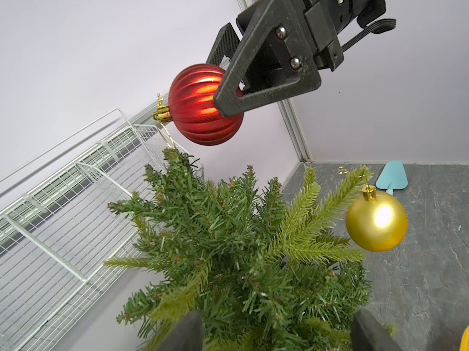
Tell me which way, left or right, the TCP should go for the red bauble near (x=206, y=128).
Left
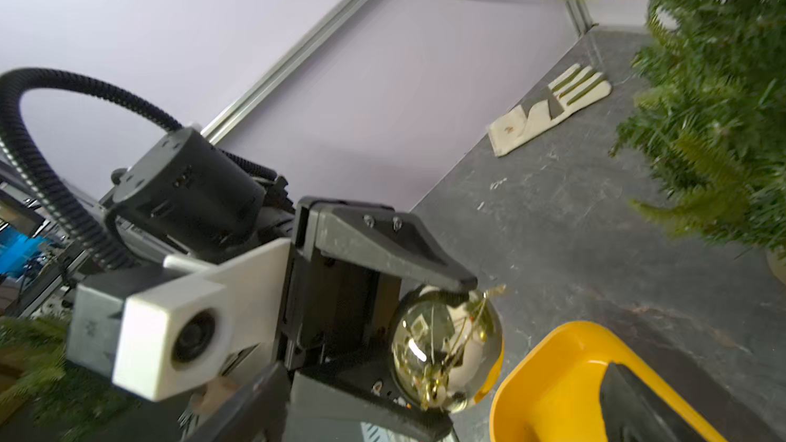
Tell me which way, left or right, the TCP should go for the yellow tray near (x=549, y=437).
Right
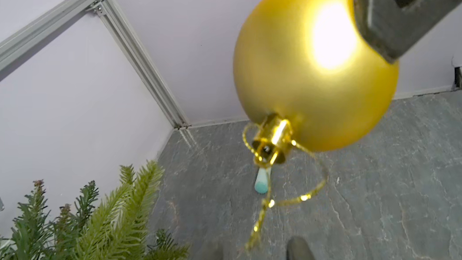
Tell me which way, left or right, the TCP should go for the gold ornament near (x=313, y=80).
Right
